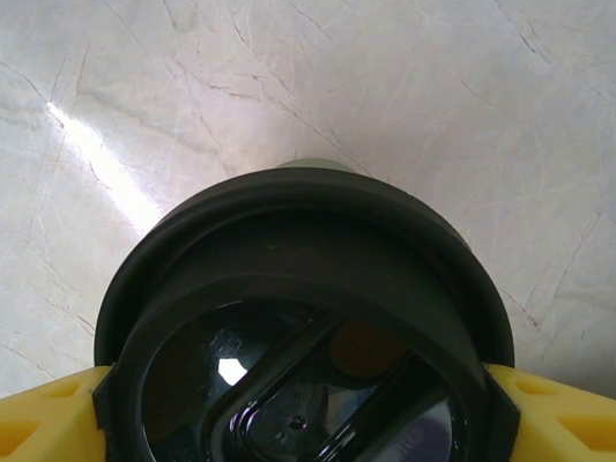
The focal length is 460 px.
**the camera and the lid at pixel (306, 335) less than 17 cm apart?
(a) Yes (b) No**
(a) Yes

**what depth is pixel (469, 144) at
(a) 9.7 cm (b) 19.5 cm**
(b) 19.5 cm

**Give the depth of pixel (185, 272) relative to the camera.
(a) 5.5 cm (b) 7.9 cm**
(b) 7.9 cm

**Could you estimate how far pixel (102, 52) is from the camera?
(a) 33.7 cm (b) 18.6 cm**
(b) 18.6 cm

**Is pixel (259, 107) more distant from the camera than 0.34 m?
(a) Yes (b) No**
(b) No

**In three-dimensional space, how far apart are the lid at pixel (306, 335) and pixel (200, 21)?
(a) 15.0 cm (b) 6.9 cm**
(a) 15.0 cm

